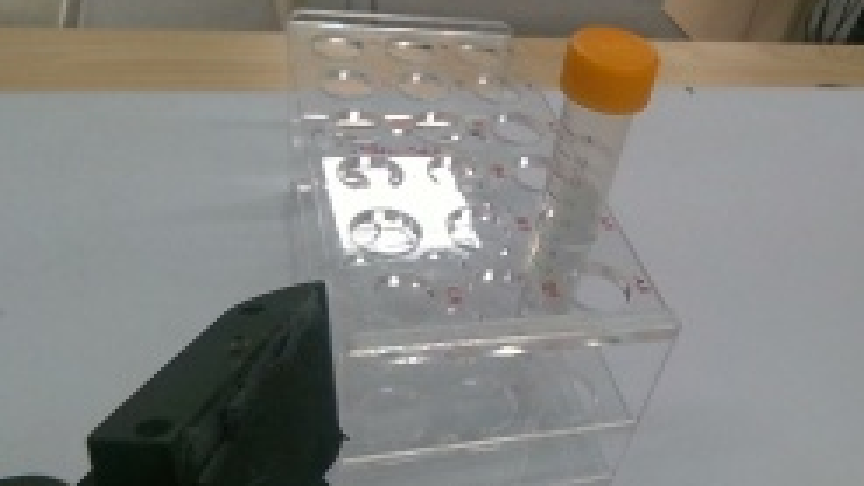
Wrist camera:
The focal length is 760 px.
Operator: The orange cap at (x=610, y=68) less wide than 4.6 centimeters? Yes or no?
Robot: yes
